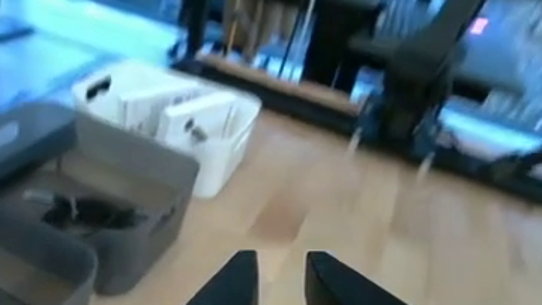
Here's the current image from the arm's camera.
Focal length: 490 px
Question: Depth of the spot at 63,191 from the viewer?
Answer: 48.9 cm

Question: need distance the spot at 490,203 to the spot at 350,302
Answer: 69.0 cm

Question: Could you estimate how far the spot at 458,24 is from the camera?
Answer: 67.9 cm

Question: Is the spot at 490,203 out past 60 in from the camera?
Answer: nope

